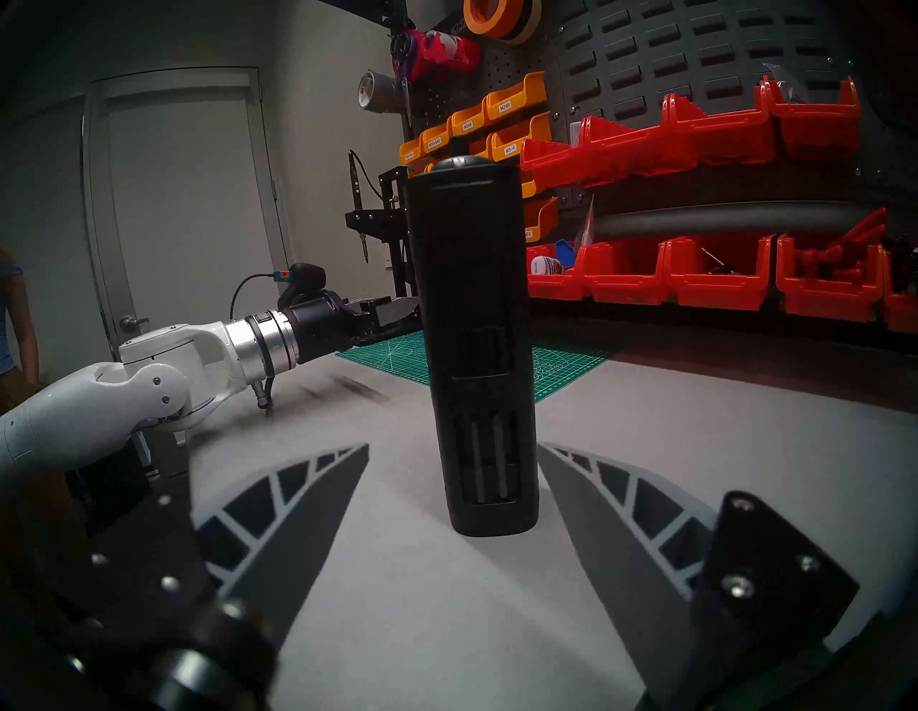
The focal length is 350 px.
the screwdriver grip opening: 5.2 cm.
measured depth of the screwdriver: 16.4 cm.
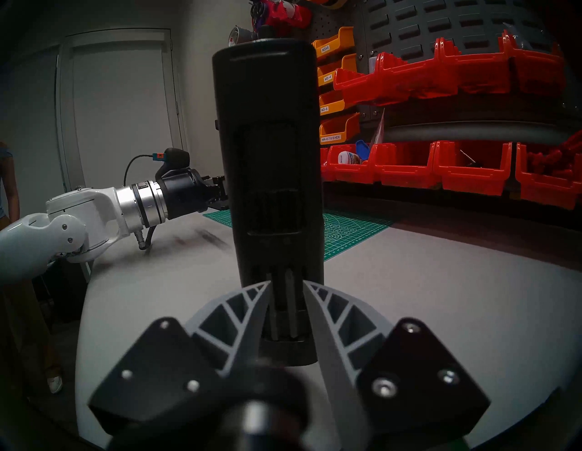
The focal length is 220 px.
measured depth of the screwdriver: 10.8 cm.
